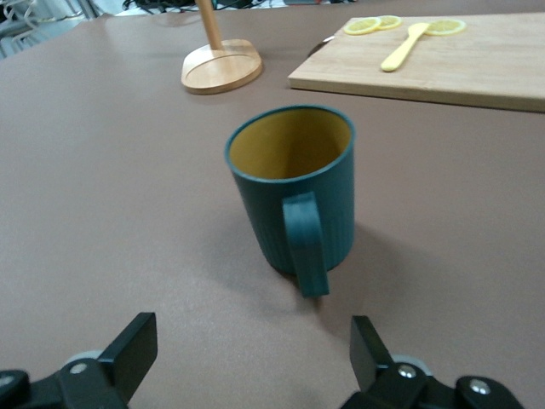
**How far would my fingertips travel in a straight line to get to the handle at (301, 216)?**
6.3cm.

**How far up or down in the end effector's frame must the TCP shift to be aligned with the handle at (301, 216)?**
Up by 5.7cm.

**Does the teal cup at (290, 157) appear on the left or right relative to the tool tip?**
Right.

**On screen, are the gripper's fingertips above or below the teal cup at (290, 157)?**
Below.

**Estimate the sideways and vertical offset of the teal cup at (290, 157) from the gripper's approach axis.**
Right by 2.2cm / up by 9.3cm.

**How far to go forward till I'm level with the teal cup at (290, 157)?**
10.5cm.

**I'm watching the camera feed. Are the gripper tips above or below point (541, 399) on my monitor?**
Above.

